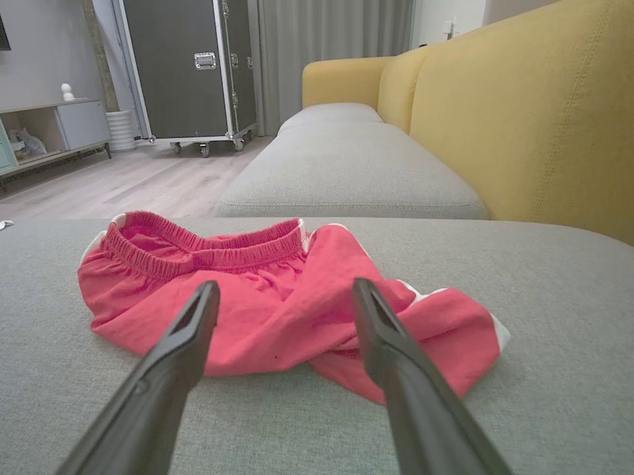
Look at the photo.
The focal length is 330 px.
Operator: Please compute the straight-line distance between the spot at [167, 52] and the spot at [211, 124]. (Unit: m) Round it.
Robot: Looks like 0.6 m.
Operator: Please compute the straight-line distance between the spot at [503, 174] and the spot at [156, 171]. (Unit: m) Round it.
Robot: Looks like 2.3 m.
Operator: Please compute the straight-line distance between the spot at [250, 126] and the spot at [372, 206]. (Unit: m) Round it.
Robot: Looks like 2.8 m.
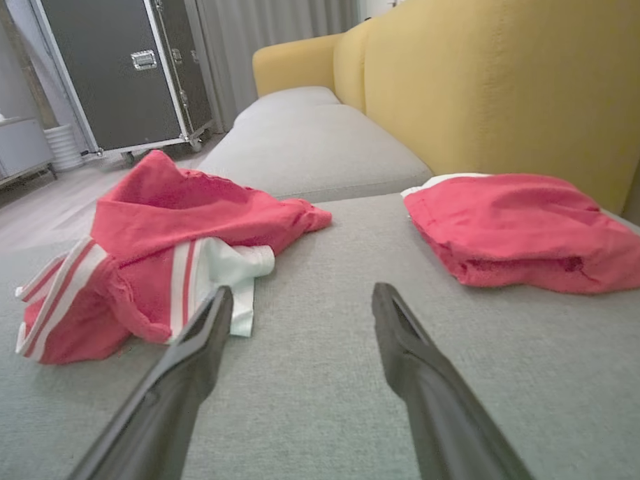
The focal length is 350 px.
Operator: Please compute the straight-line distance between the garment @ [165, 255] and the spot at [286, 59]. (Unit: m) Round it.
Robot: Looks like 2.7 m.
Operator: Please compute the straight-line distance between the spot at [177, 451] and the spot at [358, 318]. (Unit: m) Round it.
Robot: Looks like 0.2 m.
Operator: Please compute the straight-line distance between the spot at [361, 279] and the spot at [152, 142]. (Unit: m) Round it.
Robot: Looks like 2.7 m.
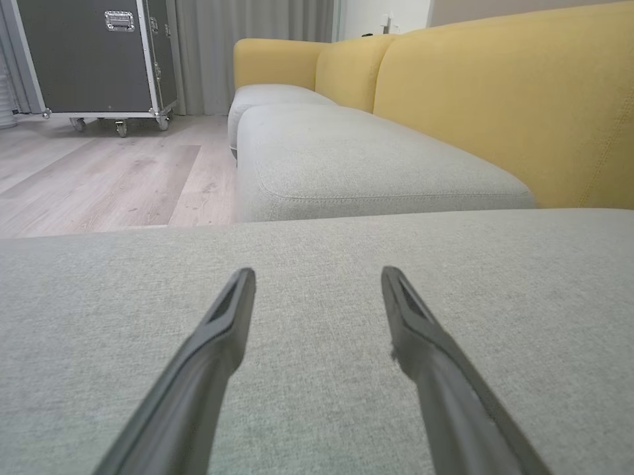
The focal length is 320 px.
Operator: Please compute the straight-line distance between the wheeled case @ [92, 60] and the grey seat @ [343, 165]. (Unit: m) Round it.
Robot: Looks like 2.2 m.
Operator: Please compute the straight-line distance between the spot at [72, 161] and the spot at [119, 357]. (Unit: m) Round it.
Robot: Looks like 2.0 m.
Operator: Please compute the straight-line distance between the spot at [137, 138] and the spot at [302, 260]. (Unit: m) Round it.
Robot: Looks like 2.4 m.
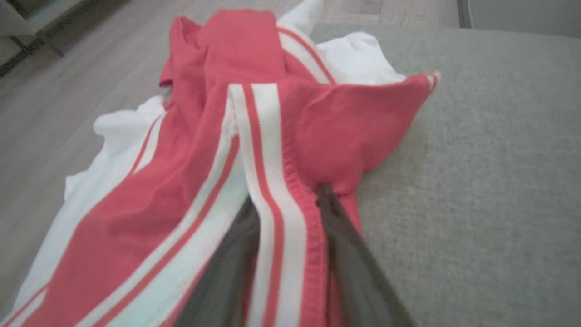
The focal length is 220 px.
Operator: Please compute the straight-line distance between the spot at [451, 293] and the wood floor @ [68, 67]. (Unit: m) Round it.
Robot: Looks like 1.5 m.
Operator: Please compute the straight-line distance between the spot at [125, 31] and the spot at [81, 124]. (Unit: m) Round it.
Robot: Looks like 0.6 m.
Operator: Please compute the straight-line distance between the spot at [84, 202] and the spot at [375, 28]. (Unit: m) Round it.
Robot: Looks like 0.3 m.
